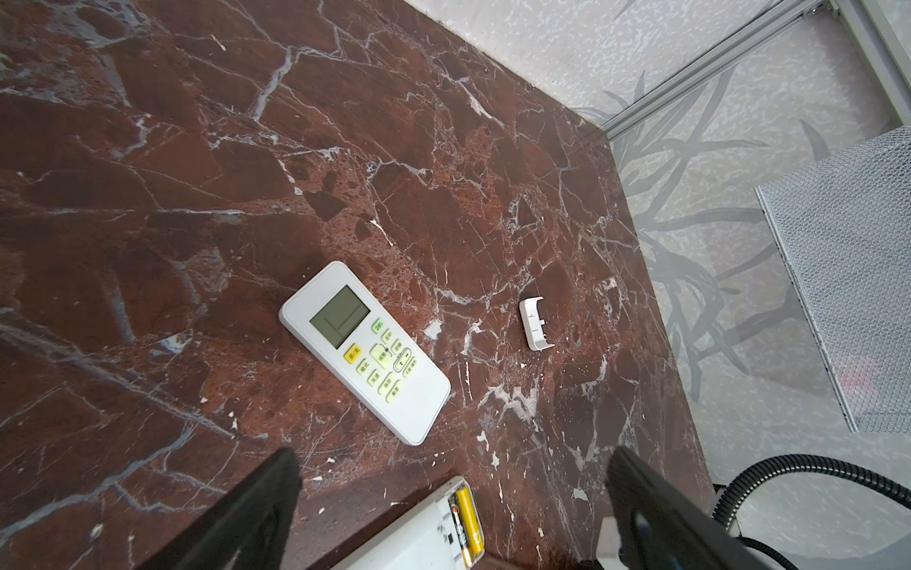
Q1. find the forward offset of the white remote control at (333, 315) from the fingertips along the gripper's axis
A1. 12 cm.

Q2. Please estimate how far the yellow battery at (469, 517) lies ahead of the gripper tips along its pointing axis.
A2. 8 cm.

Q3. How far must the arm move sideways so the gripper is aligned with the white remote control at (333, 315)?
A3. Left 8 cm.

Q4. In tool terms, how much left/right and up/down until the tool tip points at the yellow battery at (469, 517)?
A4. Right 1 cm, then down 17 cm.

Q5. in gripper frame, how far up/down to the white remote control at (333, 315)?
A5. Down 3 cm.

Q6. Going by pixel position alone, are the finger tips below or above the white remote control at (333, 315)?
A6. Below.

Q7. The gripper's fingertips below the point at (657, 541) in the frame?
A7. No.

